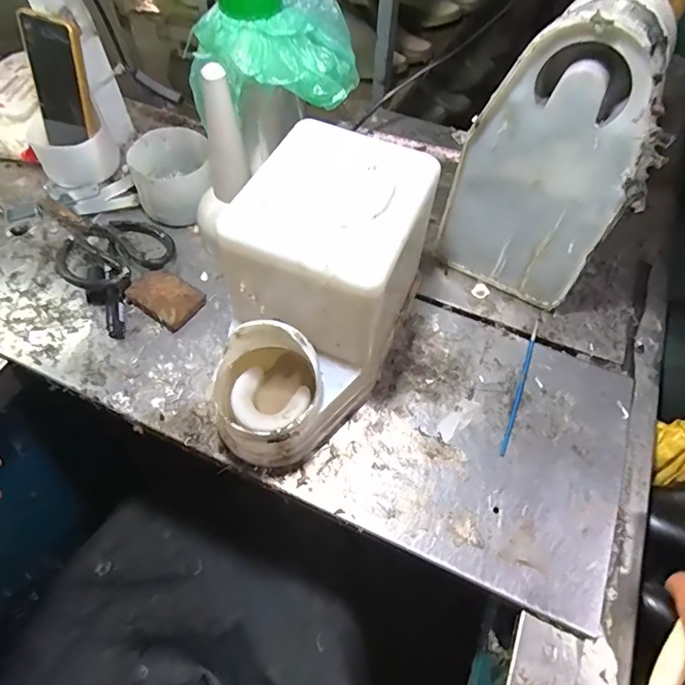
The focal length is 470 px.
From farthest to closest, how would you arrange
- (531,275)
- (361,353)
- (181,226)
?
1. (181,226)
2. (531,275)
3. (361,353)

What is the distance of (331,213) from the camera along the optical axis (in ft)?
1.111

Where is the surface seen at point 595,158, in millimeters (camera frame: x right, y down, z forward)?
(200, -145, 372)

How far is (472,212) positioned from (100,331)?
0.387 metres

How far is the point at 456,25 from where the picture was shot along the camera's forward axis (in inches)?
40.17

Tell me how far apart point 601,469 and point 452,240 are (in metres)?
0.262

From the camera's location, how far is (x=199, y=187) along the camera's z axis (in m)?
0.504

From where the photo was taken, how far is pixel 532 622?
0.361m

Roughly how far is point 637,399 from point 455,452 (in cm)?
19.2

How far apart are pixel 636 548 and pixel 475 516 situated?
0.443ft

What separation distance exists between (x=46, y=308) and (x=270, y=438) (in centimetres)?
29.4

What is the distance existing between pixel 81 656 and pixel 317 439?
0.294m

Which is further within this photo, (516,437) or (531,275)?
(531,275)

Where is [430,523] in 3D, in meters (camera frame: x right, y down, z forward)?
(0.072, 0.148, 0.385)

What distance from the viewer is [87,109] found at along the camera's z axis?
1.739 ft

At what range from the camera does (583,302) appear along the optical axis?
505 mm

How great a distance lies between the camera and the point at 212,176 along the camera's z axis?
0.482 metres

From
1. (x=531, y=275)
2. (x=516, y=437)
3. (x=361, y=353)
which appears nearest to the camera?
(x=361, y=353)

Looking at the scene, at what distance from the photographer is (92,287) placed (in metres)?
0.457

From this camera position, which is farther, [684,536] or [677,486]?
[677,486]

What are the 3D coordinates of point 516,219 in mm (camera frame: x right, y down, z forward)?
(167, -118, 452)

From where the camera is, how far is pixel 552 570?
370 millimetres

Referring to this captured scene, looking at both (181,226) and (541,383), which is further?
(181,226)
